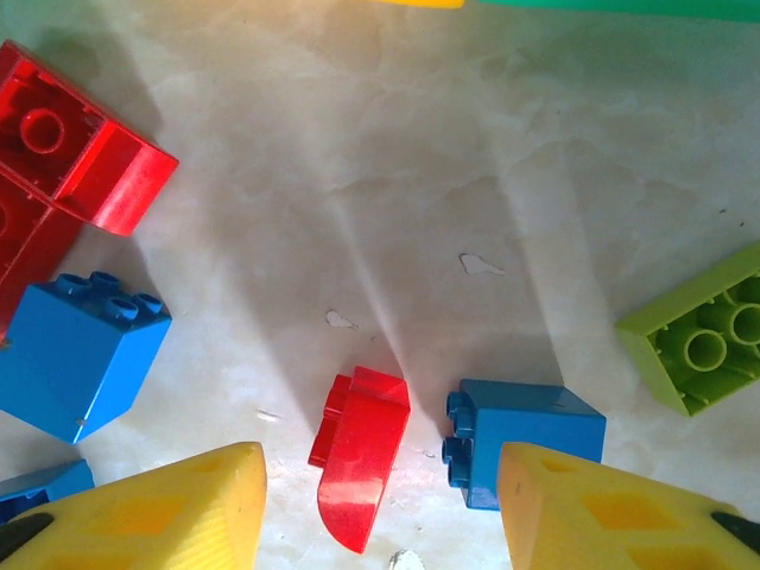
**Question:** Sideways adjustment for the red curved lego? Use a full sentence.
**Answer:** The left-right offset of the red curved lego with respect to the end effector is 6 mm left.

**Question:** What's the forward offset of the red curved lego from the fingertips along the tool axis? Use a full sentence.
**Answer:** The gripper's remaining advance to be level with the red curved lego is 32 mm.

